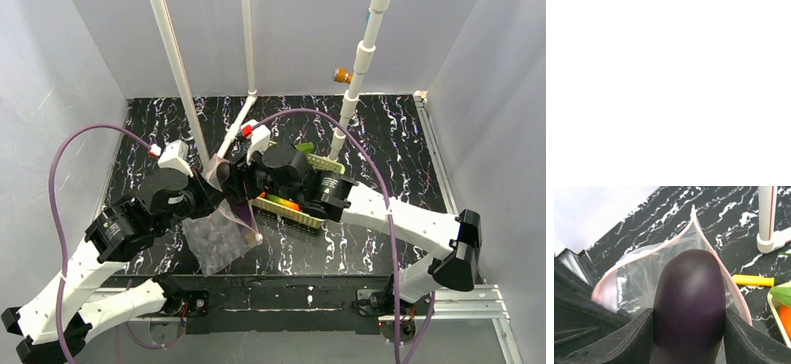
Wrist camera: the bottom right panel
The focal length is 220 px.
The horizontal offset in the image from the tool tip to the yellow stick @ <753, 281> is 127mm to the right.
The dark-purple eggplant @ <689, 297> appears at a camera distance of 119mm.
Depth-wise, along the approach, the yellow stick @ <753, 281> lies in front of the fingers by 203mm.
